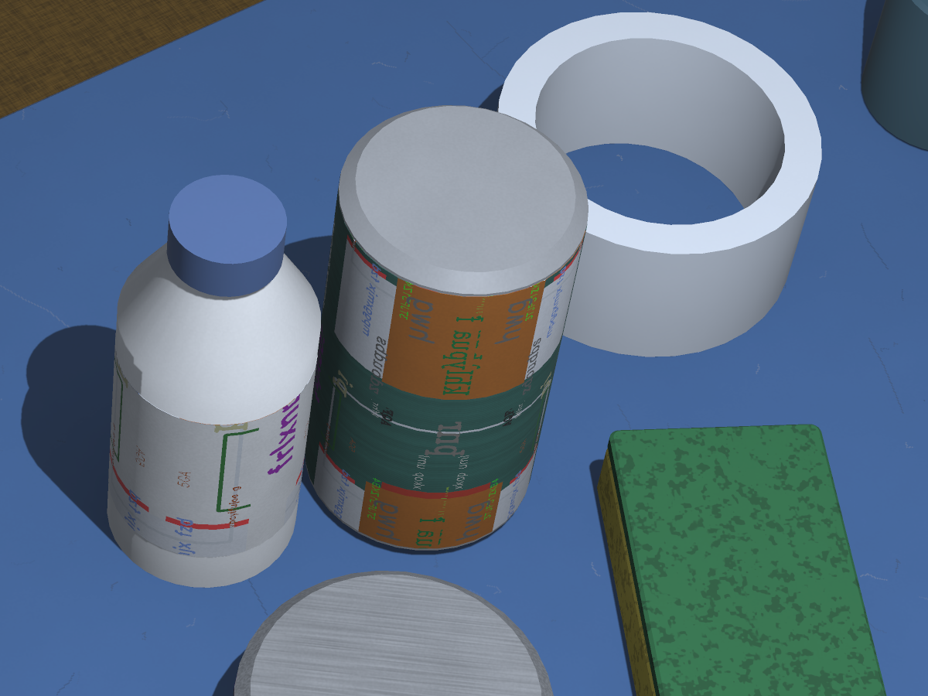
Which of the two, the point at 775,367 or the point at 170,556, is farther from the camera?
the point at 775,367

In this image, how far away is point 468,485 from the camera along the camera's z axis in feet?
2.871

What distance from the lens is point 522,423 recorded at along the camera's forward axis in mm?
867

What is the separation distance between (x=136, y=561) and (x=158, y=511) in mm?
30

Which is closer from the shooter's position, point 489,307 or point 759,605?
point 489,307

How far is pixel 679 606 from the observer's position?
0.867 metres

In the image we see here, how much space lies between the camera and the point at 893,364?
0.966m

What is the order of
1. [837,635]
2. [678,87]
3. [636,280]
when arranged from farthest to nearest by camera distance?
[678,87] → [636,280] → [837,635]

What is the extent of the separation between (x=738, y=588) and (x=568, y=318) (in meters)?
0.117

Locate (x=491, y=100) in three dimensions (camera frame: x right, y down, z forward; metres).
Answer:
(0.009, -0.079, 1.015)

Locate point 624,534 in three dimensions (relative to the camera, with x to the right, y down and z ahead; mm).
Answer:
(45, 52, 889)

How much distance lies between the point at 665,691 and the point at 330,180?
221 millimetres

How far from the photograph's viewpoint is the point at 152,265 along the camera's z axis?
822mm

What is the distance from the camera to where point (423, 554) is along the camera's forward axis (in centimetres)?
90.1

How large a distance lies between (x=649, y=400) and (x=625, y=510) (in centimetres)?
6.7

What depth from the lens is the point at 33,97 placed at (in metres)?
2.107

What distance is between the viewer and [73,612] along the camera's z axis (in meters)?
0.874
